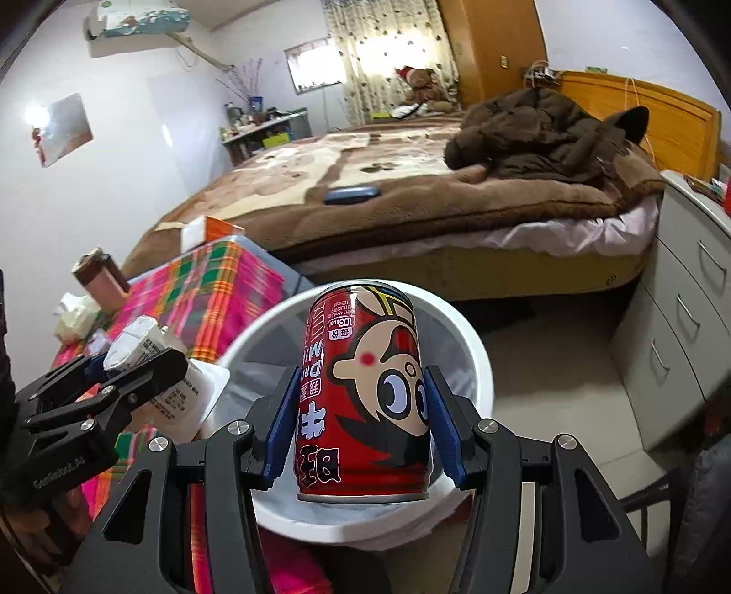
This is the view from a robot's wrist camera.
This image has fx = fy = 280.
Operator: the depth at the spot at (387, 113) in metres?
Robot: 2.044
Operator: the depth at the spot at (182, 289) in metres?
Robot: 0.391
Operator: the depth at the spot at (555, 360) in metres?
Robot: 0.666
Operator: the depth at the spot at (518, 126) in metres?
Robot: 0.523
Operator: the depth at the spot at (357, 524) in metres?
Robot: 0.126
